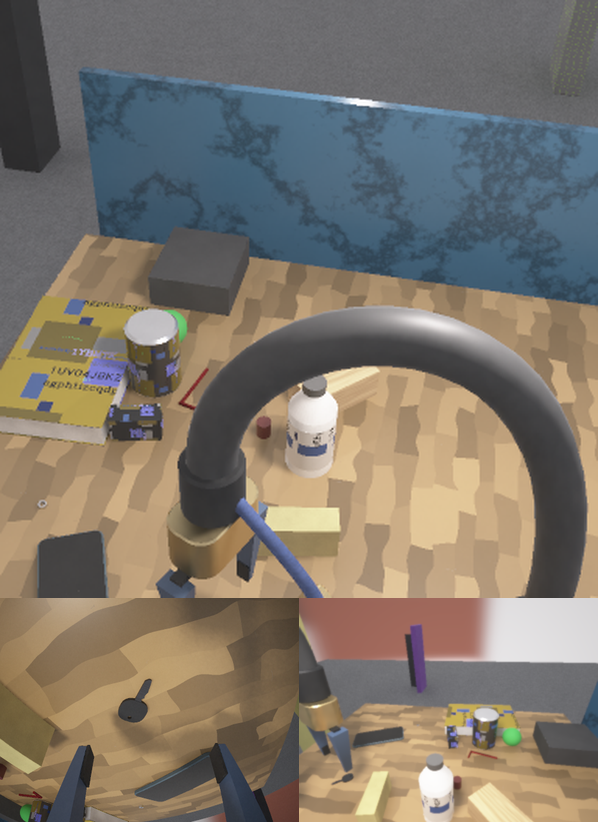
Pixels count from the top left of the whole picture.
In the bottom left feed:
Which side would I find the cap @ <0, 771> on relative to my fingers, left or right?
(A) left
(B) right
A
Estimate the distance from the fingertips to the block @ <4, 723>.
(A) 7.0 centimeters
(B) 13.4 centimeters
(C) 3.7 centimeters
B
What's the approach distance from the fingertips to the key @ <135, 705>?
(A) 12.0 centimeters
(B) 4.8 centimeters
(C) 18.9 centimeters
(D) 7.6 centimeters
B
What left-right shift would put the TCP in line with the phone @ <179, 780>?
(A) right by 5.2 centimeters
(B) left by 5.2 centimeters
A
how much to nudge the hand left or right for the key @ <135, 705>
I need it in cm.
Left by 1.4 centimeters.
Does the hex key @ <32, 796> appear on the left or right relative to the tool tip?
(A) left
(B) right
A
